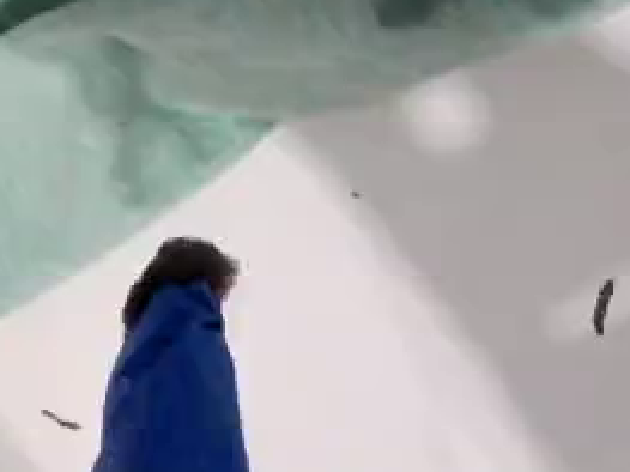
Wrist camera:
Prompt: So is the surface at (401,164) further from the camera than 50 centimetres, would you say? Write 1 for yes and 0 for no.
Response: 0

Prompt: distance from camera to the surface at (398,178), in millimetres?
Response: 232 millimetres, roughly.

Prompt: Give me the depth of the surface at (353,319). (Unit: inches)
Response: About 9.8 inches.

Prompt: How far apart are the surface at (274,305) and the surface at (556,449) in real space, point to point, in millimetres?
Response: Approximately 64 millimetres.

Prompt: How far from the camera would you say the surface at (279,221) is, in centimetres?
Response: Approximately 24.5 centimetres.

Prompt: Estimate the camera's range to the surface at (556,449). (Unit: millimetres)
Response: Somewhere near 246 millimetres.

